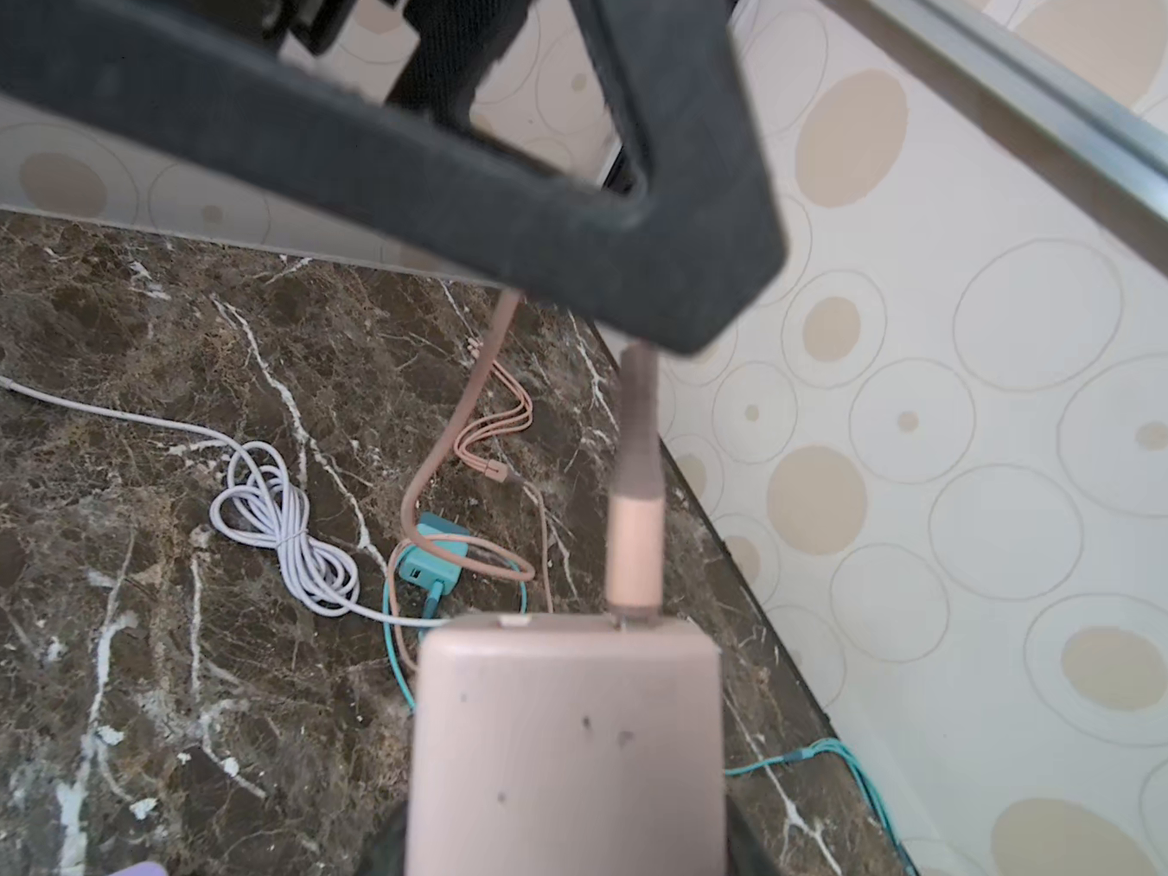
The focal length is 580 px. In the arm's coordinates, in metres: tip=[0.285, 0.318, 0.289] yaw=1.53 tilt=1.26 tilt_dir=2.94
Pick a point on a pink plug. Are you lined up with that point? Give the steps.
Pink plug: pixel (633, 540)
Going straight down, the gripper lands at: (559, 827)
Gap right in the image ~ -0.011 m, after correcting for the viewing angle (in raw pixels, the point is right of the landing spot)
Gap up in the image ~ 0.022 m
Image right, in the arm's axes = (cos(yaw), sin(yaw)) = (cos(1.53), sin(1.53)) = (0.041, 0.999)
Image up, in the arm's axes = (-sin(yaw), cos(yaw)) = (-0.999, 0.041)
Move = gap right * image right + gap up * image up = -0.011 * (0.041, 0.999) + 0.022 * (-0.999, 0.041) = (-0.022, -0.010) m
New position = tip + move = (0.285, 0.318) + (-0.022, -0.010) = (0.263, 0.308) m
Distance to move = sqrt((-0.022)**2 + (-0.010)**2) = 0.024 m
Lined up (within 0.02 m)? 0.024 >= 0.02, so no
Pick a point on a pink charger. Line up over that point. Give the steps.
Pink charger: pixel (563, 757)
Going straight down, the gripper lands at: (559, 827)
Gap right in the image ~ -0.014 m
Gap up in the image ~ -0.001 m
Image right, in the arm's axes = (cos(yaw), sin(yaw)) = (cos(1.53), sin(1.53)) = (0.041, 0.999)
Image up, in the arm's axes = (-sin(yaw), cos(yaw)) = (-0.999, 0.041)
Move = gap right * image right + gap up * image up = -0.014 * (0.041, 0.999) + (-0.001) * (-0.999, 0.041) = (0.000, -0.014) m
New position = tip + move = (0.285, 0.318) + (0.000, -0.014) = (0.285, 0.304) m
Distance to move = sqrt(0.000**2 + (-0.014)**2) = 0.014 m
Already lined up (within 0.02 m)? 0.014 < 0.02, so yes
